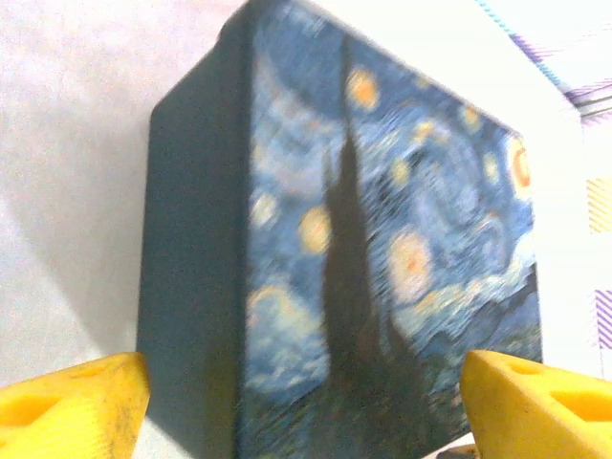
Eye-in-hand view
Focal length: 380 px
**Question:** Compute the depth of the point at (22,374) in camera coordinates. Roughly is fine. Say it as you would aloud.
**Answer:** Eleven centimetres.

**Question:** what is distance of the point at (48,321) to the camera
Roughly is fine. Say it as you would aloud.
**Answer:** Twelve centimetres.

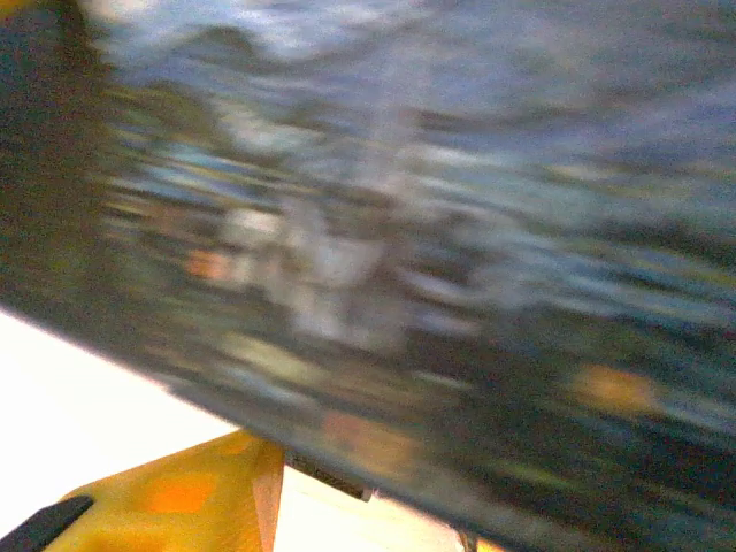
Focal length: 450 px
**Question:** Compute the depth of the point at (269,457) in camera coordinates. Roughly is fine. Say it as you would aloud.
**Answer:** Eight centimetres.

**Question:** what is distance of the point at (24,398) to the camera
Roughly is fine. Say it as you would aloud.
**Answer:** Sixteen centimetres.

